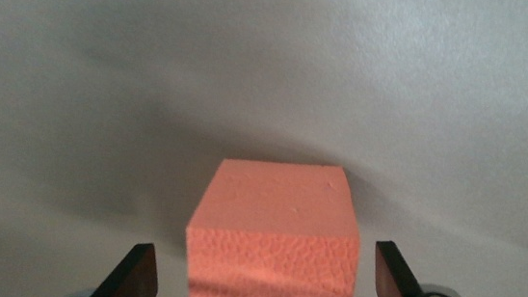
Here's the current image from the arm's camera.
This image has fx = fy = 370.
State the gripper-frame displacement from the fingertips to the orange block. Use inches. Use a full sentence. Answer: Relative to the gripper's fingertips, the orange block is positioned 0.2 in right, 0.9 in up and 1.5 in back.
